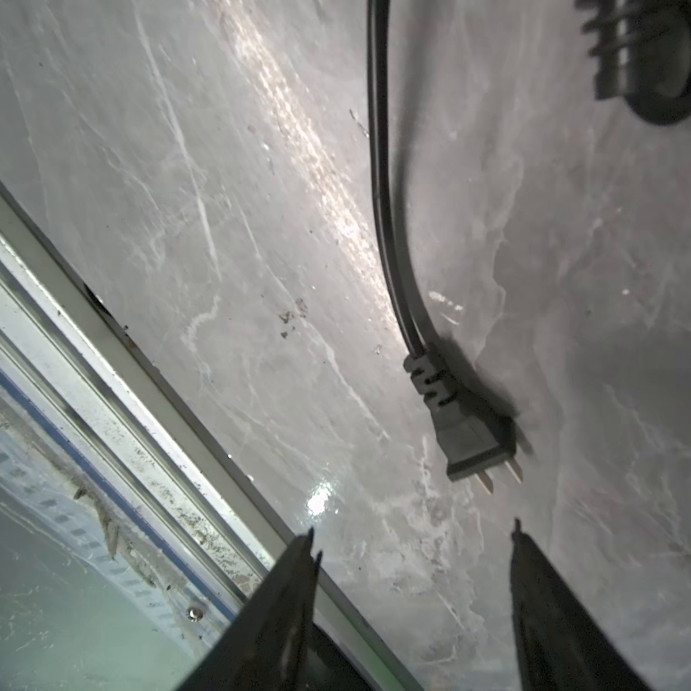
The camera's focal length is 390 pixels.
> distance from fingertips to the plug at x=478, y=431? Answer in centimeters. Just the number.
4.8
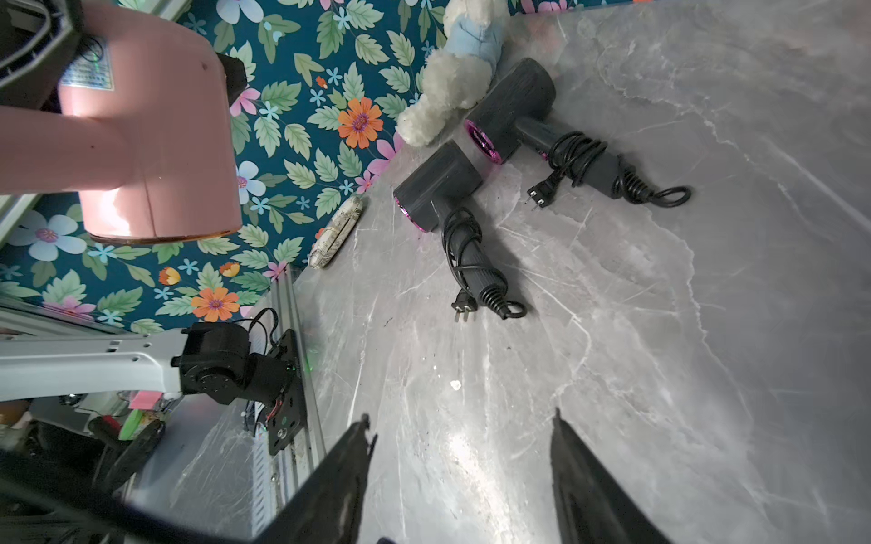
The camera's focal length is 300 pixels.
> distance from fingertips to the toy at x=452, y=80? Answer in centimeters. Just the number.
44.1
